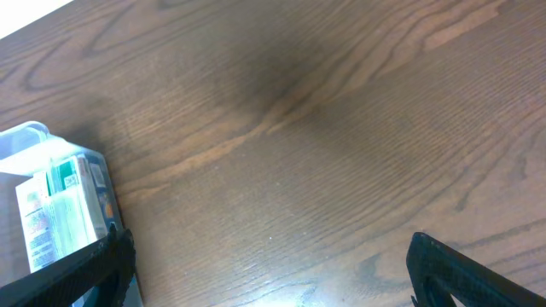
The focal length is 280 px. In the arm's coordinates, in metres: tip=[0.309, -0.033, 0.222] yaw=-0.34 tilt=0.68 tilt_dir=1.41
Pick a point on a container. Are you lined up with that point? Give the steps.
Container: pixel (60, 211)
Spot straight below the gripper: (301, 230)
Gap right in the image ≈ -0.265 m
Gap up in the image ≈ 0.019 m
Image right, in the arm's axes = (cos(yaw), sin(yaw)) = (cos(-0.34), sin(-0.34)) = (0.943, -0.333)
Image up, in the arm's axes = (-sin(yaw), cos(yaw)) = (0.333, 0.943)
Move = gap right × image right + gap up × image up = -0.265 × (0.943, -0.333) + 0.019 × (0.333, 0.943) = (-0.244, 0.106) m
Target = tip + move = (0.309, -0.033) + (-0.244, 0.106) = (0.065, 0.073) m
Distance to move = √((-0.244)² + 0.106²) = 0.266 m
Lined up (within 0.02 m)? 0.266 ≥ 0.02, so no
